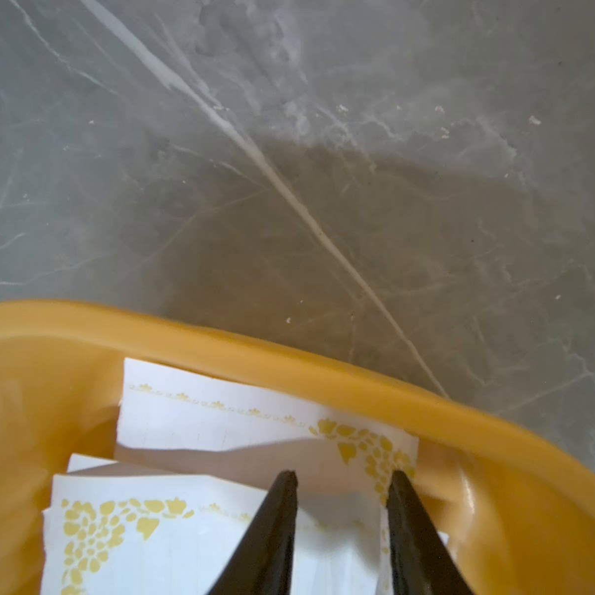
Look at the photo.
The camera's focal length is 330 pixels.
What three-part shift, in the hand's frame, reaches the paper located at (x=133, y=534)?
[A] right 6.2 centimetres, down 1.7 centimetres, back 0.2 centimetres
[B] left 6.2 centimetres, down 1.7 centimetres, back 0.2 centimetres
B
